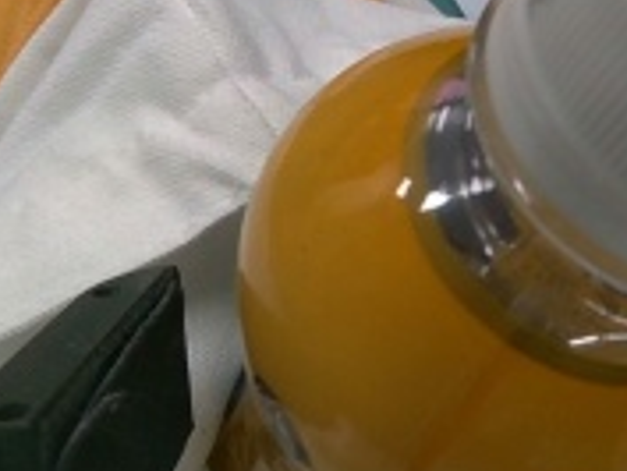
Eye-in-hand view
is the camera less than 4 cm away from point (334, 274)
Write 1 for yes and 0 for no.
0
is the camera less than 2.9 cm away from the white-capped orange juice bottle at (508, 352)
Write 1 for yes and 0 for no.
0
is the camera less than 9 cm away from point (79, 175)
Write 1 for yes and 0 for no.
0
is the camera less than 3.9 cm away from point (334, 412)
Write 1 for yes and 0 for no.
0
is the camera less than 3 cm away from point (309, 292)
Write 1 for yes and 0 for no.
0
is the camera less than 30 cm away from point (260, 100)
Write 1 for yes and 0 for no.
1
